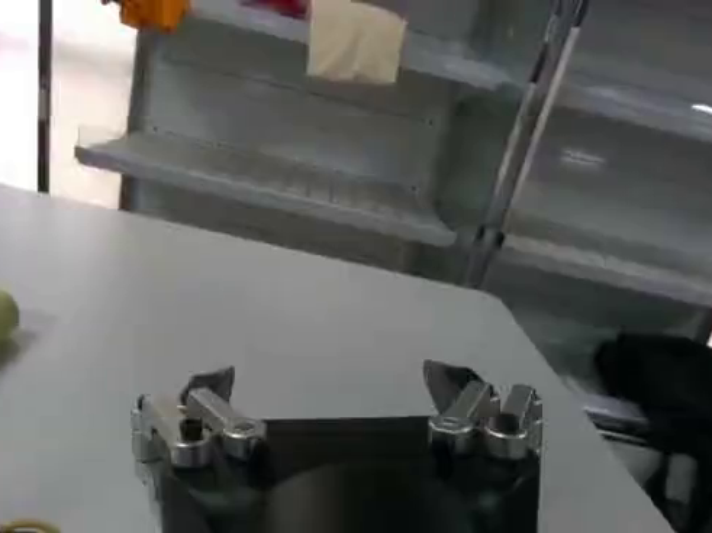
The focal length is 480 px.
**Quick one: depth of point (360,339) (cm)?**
42.5 cm

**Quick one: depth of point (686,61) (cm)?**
138.0 cm

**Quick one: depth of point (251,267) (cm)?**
51.5 cm

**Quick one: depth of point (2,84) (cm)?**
157.3 cm

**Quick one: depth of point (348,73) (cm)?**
102.4 cm

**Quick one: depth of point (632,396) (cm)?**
131.6 cm

